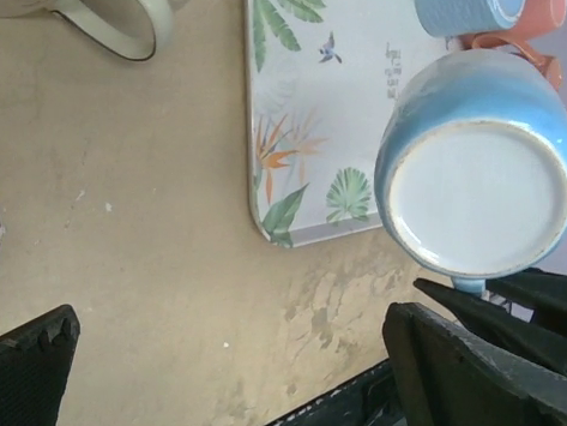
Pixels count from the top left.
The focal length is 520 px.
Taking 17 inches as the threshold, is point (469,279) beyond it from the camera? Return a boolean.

false

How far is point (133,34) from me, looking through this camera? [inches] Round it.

14

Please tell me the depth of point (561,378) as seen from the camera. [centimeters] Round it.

9

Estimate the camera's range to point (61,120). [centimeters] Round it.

33

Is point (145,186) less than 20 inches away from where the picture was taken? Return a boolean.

true

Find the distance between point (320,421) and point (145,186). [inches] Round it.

13

